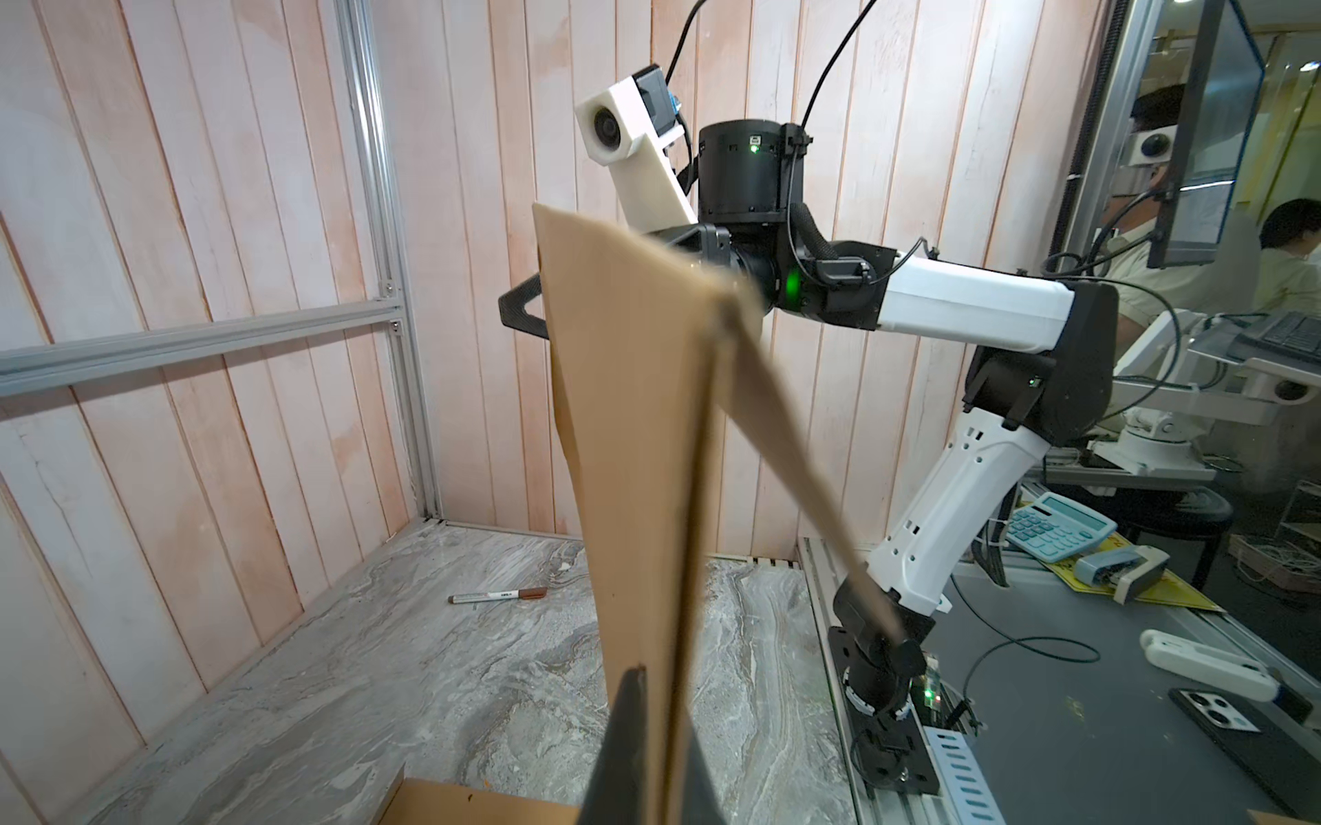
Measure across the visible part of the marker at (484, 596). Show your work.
Physical size: about 14.4 cm
Edge pixels: (448, 599), (547, 592)
Size in the image = sqrt((547 - 448)^2 + (599 - 592)^2) = 99 px
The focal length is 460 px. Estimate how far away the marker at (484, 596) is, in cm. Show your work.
Depth = focal length * physical size / size in the image = 460 * 14.4 / 99 = 66.9 cm
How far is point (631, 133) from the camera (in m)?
0.254
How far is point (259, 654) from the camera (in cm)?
58.4
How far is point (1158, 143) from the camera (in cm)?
53.6
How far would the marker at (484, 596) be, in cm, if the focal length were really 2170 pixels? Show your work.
Depth = focal length * physical size / size in the image = 2170 * 14.4 / 99 = 315.6 cm
